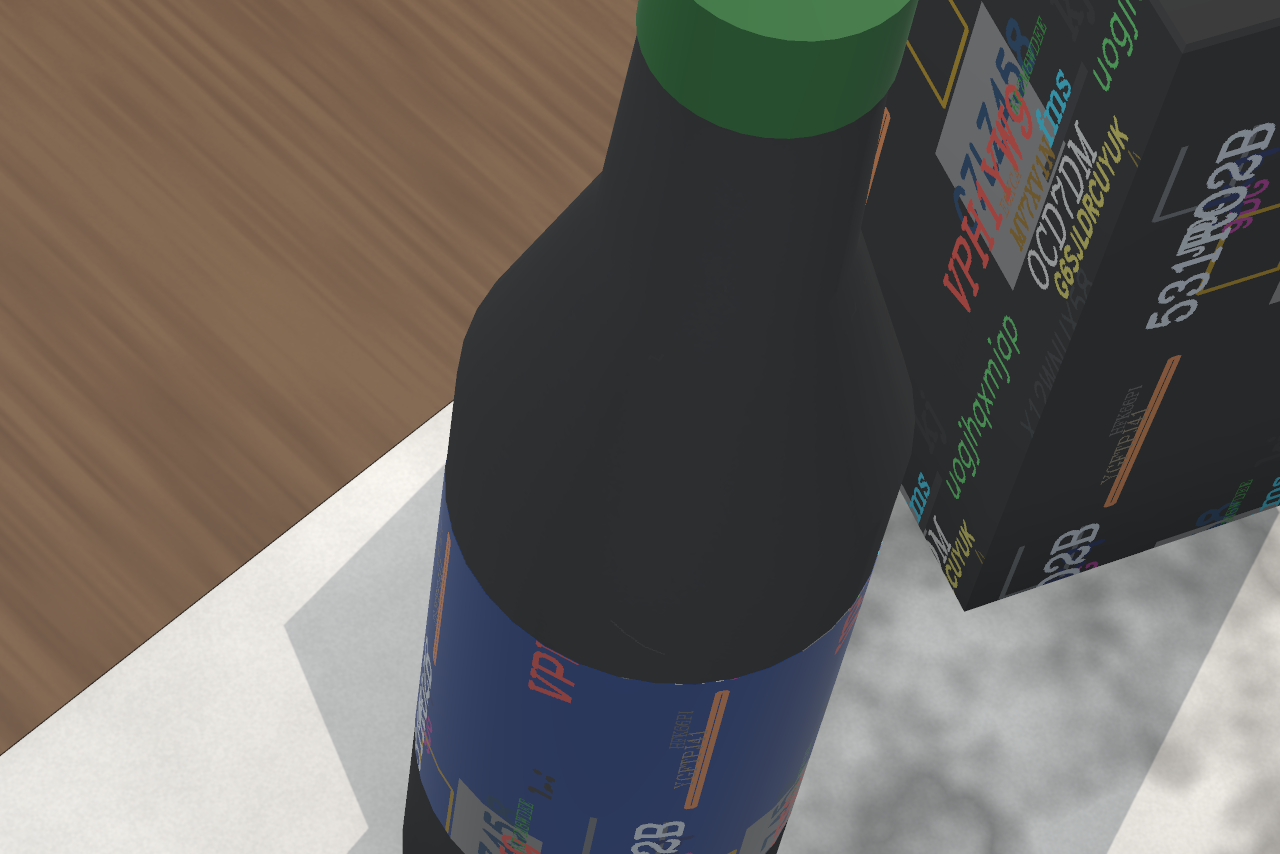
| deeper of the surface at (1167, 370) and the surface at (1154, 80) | the surface at (1167, 370) |
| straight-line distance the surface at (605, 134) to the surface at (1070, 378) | 14 cm |
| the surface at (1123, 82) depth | 48 cm |
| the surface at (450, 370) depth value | 61 cm |
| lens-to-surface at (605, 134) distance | 64 cm |
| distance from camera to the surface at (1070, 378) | 53 cm |
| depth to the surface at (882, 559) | 60 cm |
